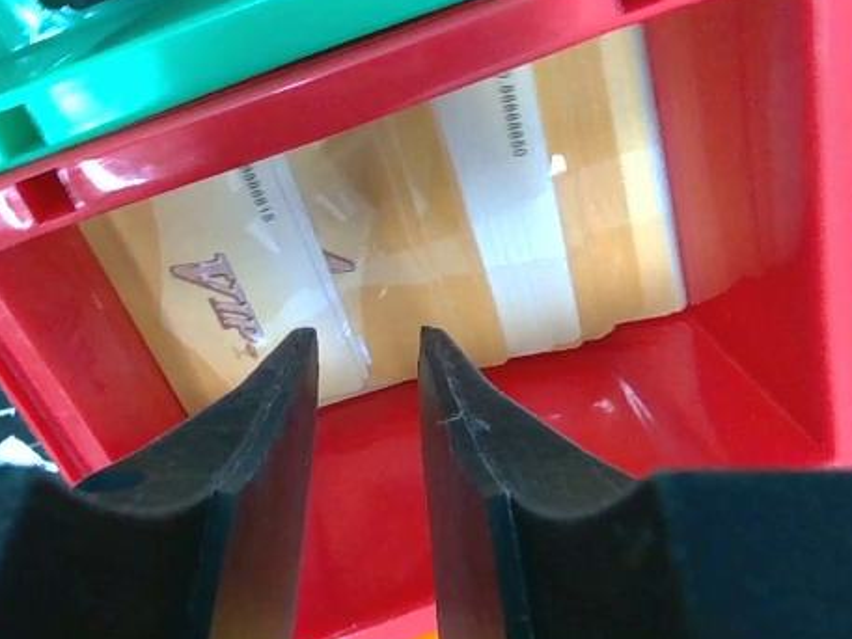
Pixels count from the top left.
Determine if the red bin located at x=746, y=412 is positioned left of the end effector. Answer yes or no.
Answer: no
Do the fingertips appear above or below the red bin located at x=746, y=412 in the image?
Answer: above
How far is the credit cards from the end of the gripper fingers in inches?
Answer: 1.5 inches
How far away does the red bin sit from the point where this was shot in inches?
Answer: 6.5 inches
